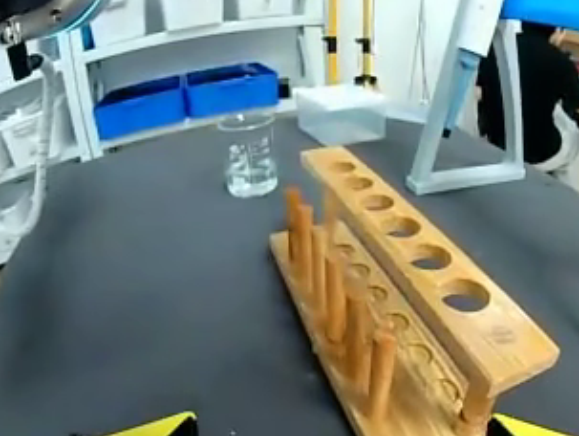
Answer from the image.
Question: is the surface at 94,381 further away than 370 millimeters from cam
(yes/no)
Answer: no

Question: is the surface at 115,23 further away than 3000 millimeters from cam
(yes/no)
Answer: no

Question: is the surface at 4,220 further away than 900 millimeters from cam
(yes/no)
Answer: yes

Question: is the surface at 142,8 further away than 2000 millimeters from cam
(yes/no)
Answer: no

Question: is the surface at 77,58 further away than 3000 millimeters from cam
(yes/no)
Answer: no

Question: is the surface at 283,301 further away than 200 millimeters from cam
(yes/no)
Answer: yes

